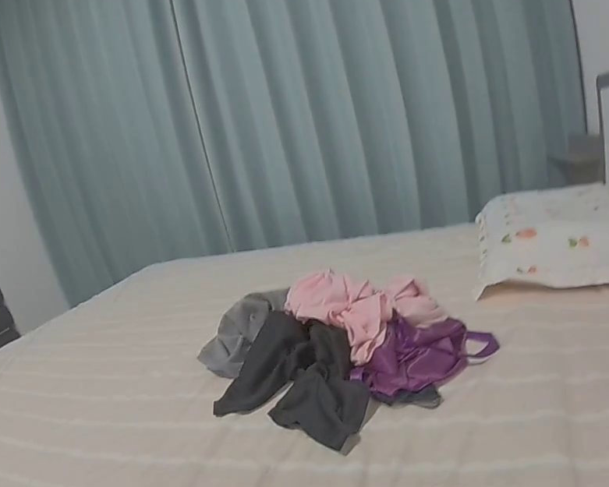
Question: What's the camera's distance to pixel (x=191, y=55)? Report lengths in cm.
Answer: 190.6

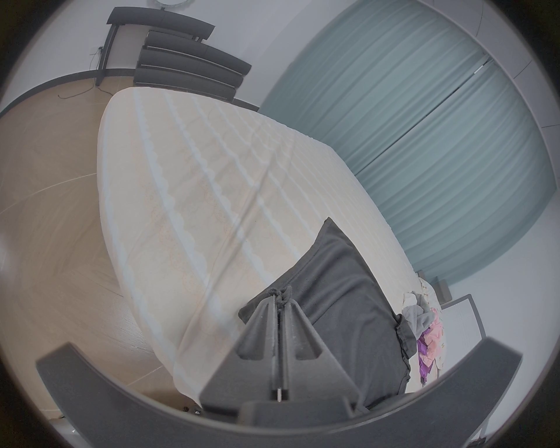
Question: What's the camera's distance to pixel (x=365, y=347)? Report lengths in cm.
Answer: 22.7

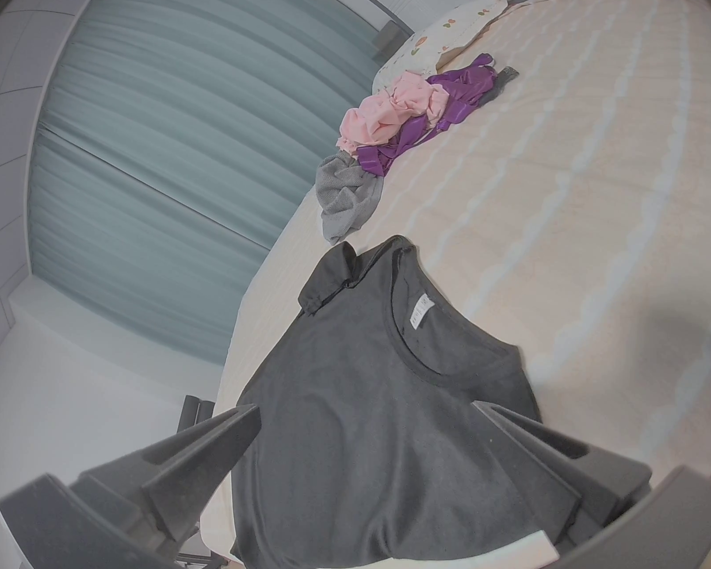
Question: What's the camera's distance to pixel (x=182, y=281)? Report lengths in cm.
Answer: 168.2

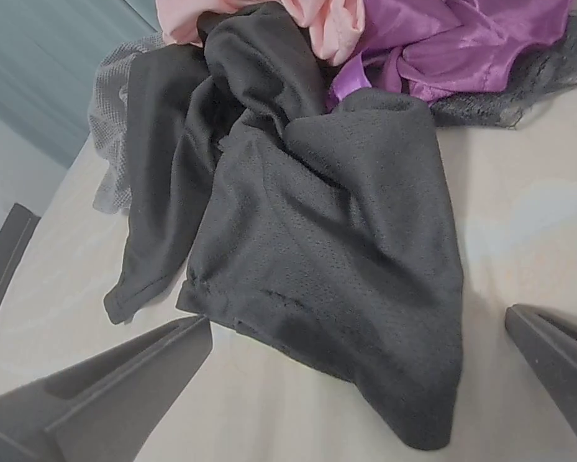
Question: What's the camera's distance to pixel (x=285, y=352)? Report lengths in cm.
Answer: 12.3

